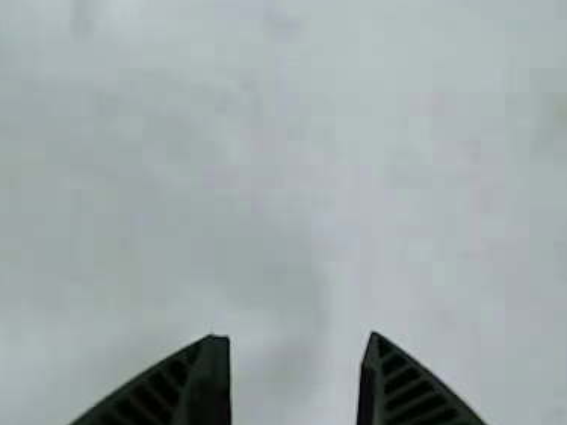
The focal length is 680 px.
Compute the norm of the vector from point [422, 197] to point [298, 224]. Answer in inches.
Around 1.0 in.
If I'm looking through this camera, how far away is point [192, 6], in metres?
Around 0.126 m.
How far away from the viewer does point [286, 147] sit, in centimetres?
Around 13.1 cm.
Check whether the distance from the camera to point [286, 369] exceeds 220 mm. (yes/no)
No.
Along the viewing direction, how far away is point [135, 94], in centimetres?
Around 12.9 cm.
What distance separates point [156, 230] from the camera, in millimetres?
Around 133 mm.
